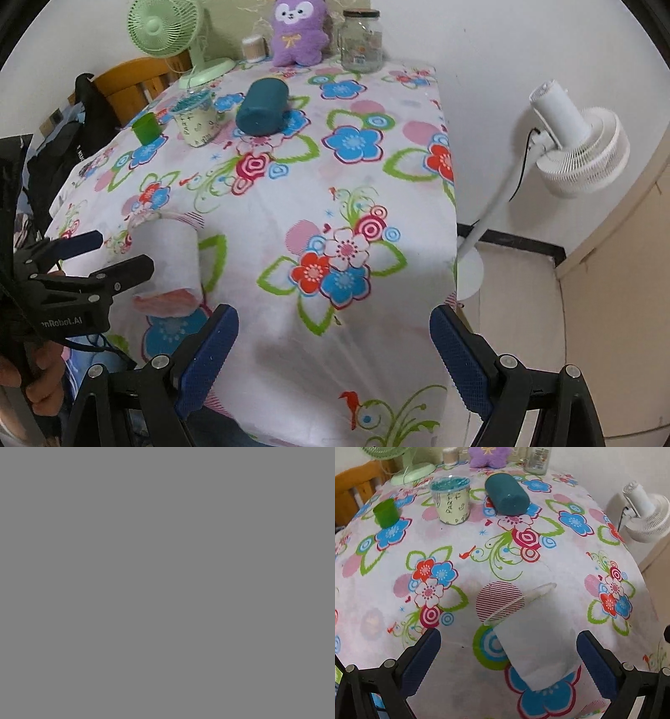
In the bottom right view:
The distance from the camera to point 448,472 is 42.8 centimetres.
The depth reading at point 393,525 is 27.0 centimetres.
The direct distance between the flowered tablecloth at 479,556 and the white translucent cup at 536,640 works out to 13.8 centimetres.
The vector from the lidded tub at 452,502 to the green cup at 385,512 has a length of 15.3 centimetres.
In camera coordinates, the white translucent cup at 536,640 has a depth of 17.3 centimetres.
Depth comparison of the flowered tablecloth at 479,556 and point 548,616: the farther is the flowered tablecloth at 479,556.
